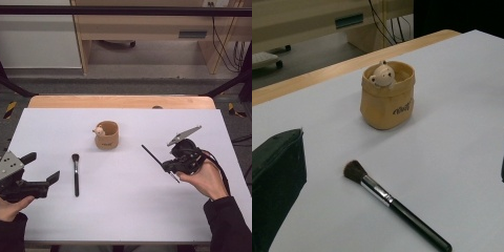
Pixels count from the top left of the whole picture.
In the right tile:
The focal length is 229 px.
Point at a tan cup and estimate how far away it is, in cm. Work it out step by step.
Position in the image: (386, 100)
Endpoints: (362, 94), (413, 96)
Size in pixels = sqrt((413 - 362)**2 + (96 - 94)**2) = 51 px
Actual size ~ 7.6 cm
Distance = focal length * actual size / size in pixels = 229 * 7.6 / 51 = 34.1 cm
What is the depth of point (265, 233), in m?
0.067
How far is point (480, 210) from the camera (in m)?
0.248
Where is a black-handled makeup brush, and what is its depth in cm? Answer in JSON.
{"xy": [394, 203], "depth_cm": 24.8}
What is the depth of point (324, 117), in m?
0.380
